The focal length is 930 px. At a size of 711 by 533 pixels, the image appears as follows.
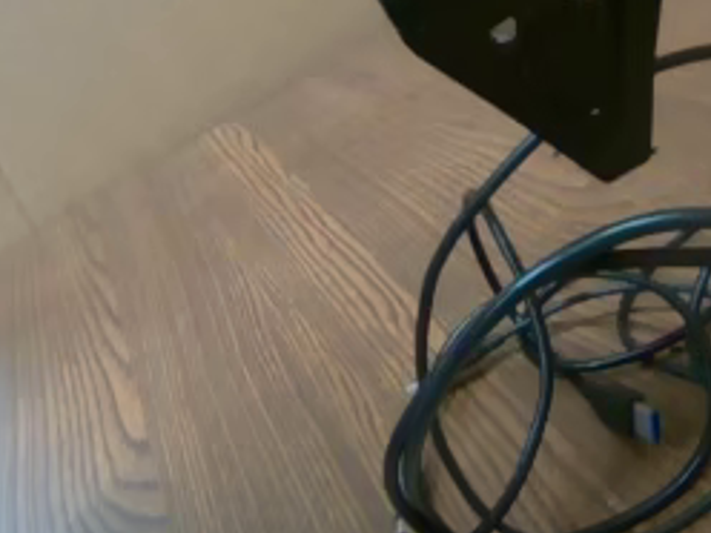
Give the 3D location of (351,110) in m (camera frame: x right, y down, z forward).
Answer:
(-0.004, -0.135, 0.799)

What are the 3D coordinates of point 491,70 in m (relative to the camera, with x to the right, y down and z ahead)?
(0.032, -0.046, 0.218)

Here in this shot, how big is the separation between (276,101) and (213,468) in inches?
20.67

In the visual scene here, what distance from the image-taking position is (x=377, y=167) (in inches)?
26.61

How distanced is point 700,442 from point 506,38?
0.19 meters

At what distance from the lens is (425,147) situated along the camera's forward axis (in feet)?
2.19

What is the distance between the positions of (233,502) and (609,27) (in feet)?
0.96

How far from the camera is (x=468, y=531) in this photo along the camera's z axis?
36.0 cm

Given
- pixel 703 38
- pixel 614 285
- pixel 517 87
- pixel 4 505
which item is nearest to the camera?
pixel 517 87

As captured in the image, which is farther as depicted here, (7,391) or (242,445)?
(7,391)

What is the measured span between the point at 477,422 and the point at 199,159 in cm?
53.5

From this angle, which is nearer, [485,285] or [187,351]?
[485,285]

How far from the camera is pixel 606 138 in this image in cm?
24.5

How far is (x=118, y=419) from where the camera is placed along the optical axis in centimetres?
53.7

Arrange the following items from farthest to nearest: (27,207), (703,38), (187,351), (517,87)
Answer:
(27,207) → (703,38) → (187,351) → (517,87)

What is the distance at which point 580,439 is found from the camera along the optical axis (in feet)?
1.23

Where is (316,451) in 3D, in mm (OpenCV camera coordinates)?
(-18, 86, 438)

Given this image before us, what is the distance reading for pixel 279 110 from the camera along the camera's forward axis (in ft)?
2.90

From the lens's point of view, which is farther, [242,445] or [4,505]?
[4,505]

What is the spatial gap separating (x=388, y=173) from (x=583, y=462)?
1.097 feet

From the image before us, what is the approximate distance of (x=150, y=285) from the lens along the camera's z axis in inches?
26.76

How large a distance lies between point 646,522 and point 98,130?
71.3 cm

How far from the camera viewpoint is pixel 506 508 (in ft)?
1.11
